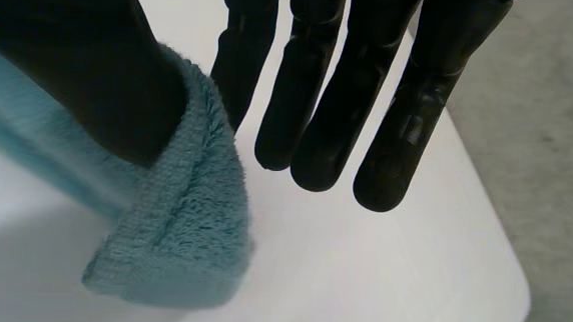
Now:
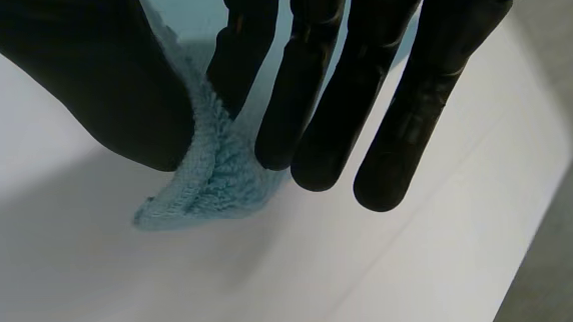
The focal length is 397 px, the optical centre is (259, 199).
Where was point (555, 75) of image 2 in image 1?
[514, 233]
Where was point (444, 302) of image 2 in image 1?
out of view
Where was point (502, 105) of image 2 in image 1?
[465, 267]
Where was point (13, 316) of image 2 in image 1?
out of view
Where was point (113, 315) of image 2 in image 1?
out of view
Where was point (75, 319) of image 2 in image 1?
out of view
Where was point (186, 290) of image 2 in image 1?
out of view
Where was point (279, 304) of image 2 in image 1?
out of view
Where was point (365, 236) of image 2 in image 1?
out of view
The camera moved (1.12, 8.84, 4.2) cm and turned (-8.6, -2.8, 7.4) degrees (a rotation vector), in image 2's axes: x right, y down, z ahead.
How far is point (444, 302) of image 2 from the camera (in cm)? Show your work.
Match in image 1: out of view, so can't triangulate
Depth by eye ≈ 32.9 cm
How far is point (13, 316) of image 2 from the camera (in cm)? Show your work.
Match in image 1: out of view, so can't triangulate
Depth by eye ≈ 18.3 cm
